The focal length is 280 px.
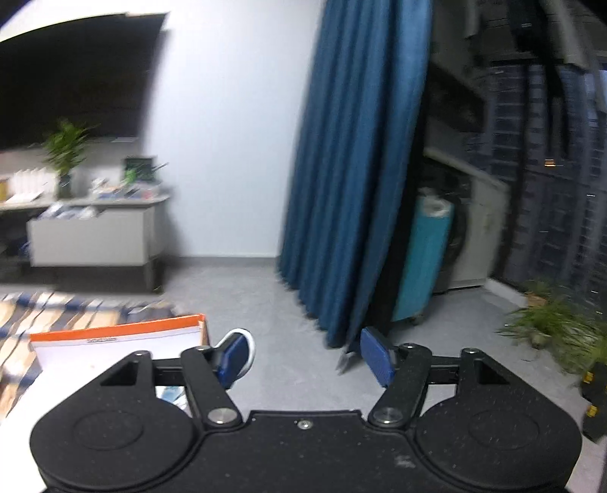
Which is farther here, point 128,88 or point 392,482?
point 128,88

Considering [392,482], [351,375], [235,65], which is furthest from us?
[235,65]

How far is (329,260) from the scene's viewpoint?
93.0 cm

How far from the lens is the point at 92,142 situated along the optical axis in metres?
0.969

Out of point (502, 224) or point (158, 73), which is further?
point (502, 224)

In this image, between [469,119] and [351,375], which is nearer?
[351,375]

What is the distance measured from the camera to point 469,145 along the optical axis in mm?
2018

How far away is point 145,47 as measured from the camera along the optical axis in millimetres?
924

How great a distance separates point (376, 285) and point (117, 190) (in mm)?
1007

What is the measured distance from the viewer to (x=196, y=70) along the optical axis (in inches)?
43.54

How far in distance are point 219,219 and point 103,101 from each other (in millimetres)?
889

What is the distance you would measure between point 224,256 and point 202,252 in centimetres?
11.8

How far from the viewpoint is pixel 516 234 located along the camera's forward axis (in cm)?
177.2

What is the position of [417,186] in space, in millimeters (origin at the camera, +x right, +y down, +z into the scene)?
(295, -209, 689)

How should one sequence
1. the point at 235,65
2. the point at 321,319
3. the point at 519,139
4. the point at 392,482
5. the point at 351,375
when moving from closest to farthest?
1. the point at 392,482
2. the point at 351,375
3. the point at 321,319
4. the point at 235,65
5. the point at 519,139

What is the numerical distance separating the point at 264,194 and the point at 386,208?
90.4 centimetres

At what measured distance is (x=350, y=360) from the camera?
0.781 meters

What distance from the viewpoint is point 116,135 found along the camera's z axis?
1013mm

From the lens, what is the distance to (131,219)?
2.787 ft

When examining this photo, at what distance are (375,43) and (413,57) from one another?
13.9cm

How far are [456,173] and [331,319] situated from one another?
3.656ft

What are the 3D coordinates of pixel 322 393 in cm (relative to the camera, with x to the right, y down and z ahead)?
(4.1, 30.7, 63.3)

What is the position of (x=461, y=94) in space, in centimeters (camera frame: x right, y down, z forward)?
(126.9, -138.9, 173.9)
